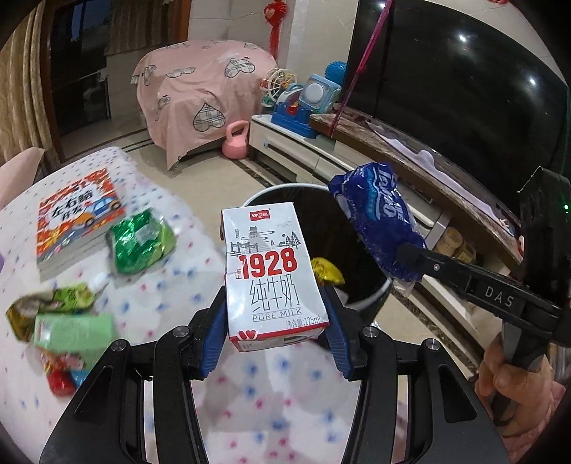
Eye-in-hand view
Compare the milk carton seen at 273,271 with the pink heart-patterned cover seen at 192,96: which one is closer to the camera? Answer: The milk carton
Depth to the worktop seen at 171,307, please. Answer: 194 mm
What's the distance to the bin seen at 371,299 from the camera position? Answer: 195 mm
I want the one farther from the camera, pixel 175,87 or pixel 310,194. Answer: Pixel 175,87
